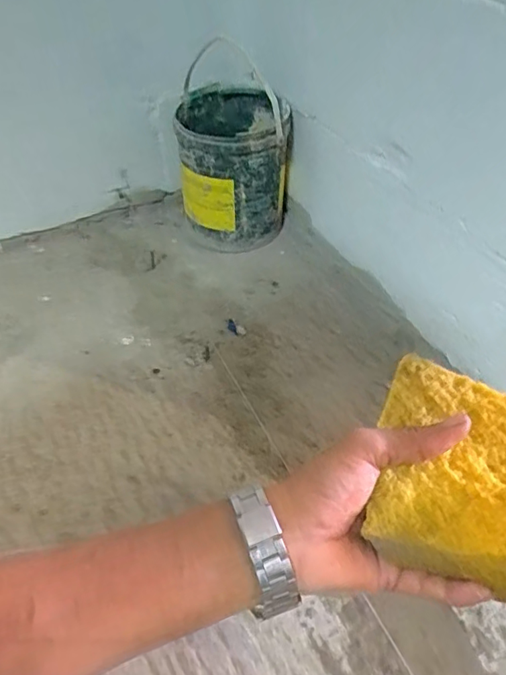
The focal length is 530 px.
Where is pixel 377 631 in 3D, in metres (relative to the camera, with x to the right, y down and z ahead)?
(0.109, 0.258, 0.464)

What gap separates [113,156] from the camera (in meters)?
0.833

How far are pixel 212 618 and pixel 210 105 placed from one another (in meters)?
0.733

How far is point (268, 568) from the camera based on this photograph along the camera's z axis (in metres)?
0.268

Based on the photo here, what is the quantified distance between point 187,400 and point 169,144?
1.643 feet

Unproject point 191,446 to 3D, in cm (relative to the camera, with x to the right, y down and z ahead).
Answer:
(-7.0, 12.5, 60.7)

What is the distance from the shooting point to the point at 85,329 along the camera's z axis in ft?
2.449

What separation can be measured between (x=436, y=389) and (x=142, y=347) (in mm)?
471

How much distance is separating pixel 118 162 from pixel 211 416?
1.559 feet

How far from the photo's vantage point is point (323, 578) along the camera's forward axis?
27.6cm

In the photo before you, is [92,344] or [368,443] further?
[92,344]

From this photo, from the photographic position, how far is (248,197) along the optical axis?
0.782m

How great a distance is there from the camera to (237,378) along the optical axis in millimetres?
673

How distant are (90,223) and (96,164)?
0.321ft

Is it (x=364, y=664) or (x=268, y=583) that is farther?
(x=364, y=664)

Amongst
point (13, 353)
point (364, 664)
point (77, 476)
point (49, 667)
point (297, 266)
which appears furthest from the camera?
point (297, 266)

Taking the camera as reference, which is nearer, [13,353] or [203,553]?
[203,553]

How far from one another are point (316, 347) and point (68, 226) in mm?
481

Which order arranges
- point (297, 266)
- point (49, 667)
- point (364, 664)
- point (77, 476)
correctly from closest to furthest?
1. point (49, 667)
2. point (364, 664)
3. point (77, 476)
4. point (297, 266)

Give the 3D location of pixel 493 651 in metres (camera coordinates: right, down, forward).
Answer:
(0.209, 0.272, 0.459)

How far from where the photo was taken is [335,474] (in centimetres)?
27.9

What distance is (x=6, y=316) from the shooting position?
2.503 ft

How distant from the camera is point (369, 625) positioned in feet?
1.537
